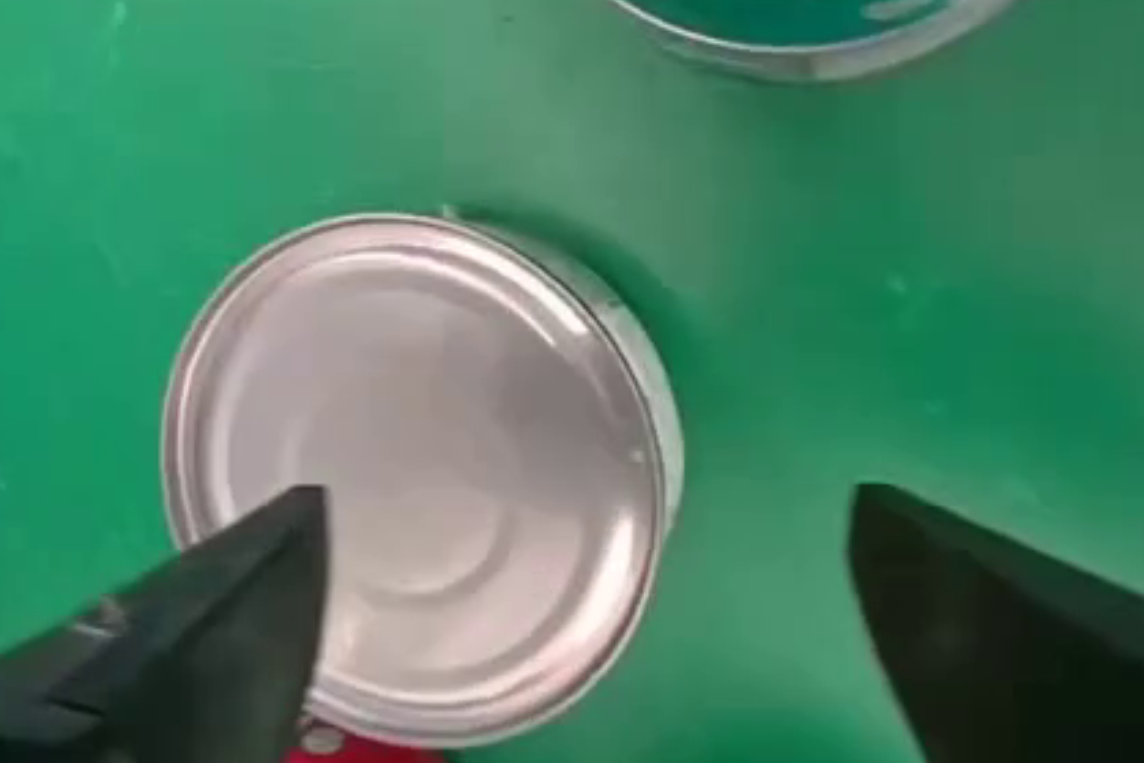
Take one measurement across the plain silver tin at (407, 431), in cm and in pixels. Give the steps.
Actual size ≈ 8.3 cm
Endpoints: (264, 250), (601, 677)
Size in pixels = √((601 - 264)² + (677 - 250)²) = 544 px
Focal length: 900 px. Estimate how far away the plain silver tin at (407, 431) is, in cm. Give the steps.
Depth = focal length · actual size / size in pixels = 900 · 8.3 / 544 = 13.7 cm
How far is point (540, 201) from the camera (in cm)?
15.9
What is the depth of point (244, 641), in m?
0.08
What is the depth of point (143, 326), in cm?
18.9
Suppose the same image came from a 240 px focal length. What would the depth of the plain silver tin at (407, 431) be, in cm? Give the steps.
Depth = focal length · actual size / size in pixels = 240 · 8.3 / 544 = 3.7 cm
